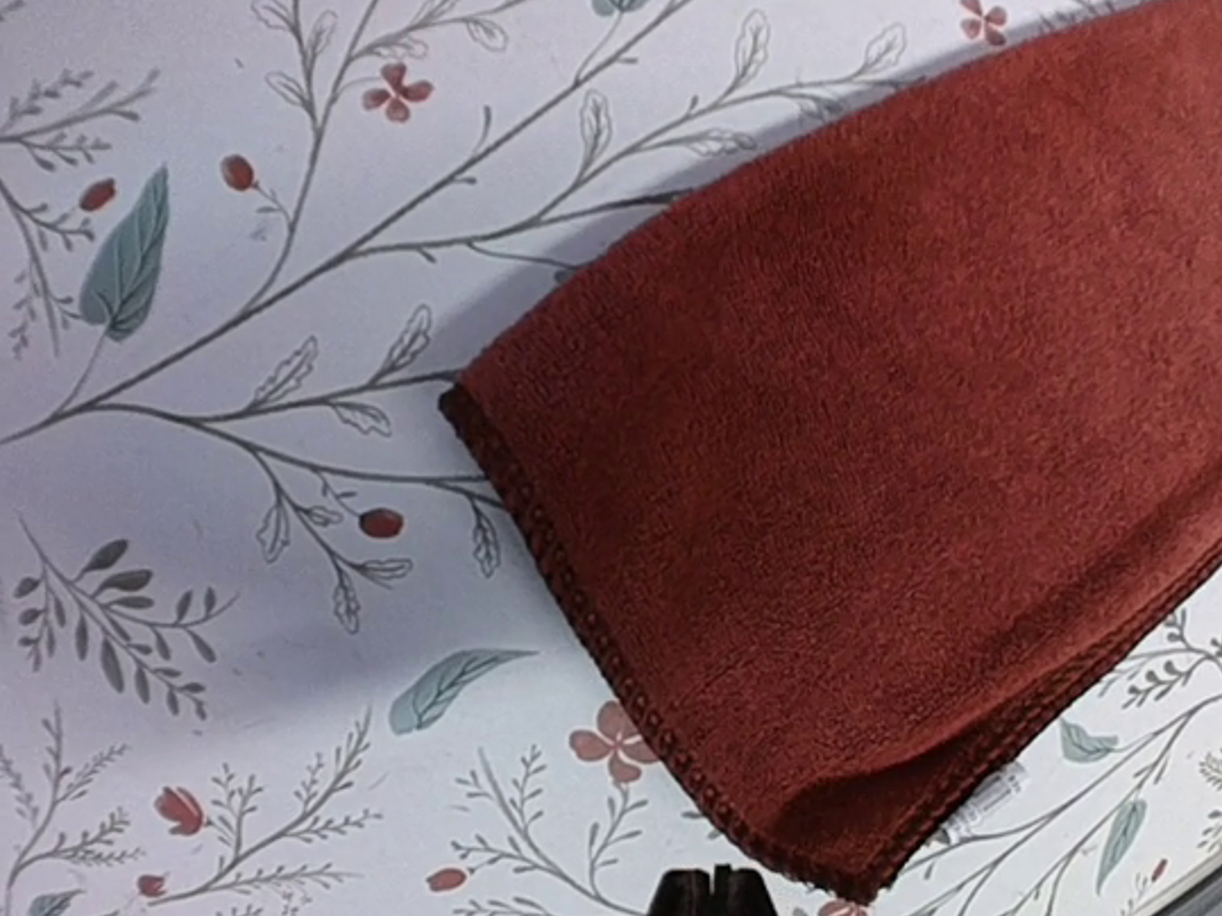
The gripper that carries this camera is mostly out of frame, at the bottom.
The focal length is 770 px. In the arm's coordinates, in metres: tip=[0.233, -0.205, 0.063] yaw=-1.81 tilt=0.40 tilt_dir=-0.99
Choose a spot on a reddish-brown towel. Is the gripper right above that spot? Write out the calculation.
Reddish-brown towel: at (880, 438)
Where the gripper would land: (639, 740)
Offset right in the image: about 0.050 m
Offset up in the image: about 0.055 m
Image right, in the arm's axes = (cos(yaw), sin(yaw)) = (cos(-1.81), sin(-1.81)) = (-0.237, -0.972)
Image up, in the arm's axes = (-sin(yaw), cos(yaw)) = (0.972, -0.237)
Move = offset right * image right + offset up * image up = 0.050 * (-0.237, -0.972) + 0.055 * (0.972, -0.237) = (0.042, -0.062) m
New position = tip + move = (0.233, -0.205) + (0.042, -0.062) = (0.275, -0.267) m
Distance to move = sqrt(0.042^2 + (-0.062)^2) = 0.075 m
Lined up (within 0.02 m)? 0.075 >= 0.02, so no
